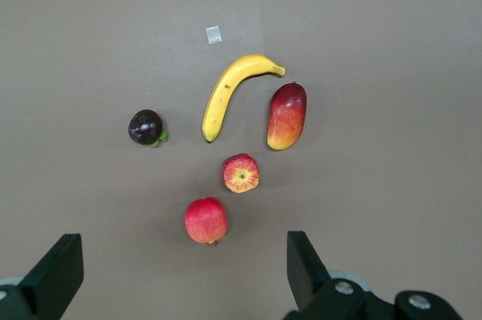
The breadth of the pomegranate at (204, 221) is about 7.4 cm.
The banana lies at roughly 61.4 cm from the camera.
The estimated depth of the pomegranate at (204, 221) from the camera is 59.7 cm.
